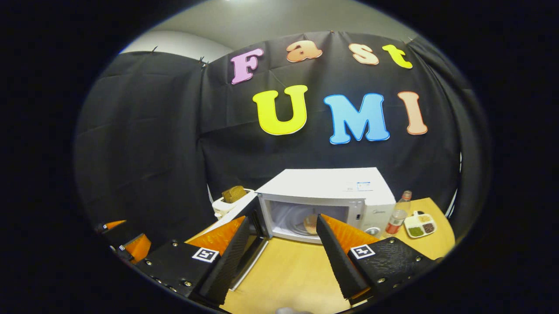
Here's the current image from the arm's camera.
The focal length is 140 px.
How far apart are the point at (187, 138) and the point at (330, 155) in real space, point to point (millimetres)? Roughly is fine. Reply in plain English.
Around 908 millimeters, point to point.
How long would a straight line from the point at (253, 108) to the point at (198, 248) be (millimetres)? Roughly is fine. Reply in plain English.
~856 millimeters
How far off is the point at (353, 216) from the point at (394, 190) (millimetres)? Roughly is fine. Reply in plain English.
Best guess: 542 millimeters.
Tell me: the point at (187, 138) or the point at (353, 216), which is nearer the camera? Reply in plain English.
the point at (353, 216)
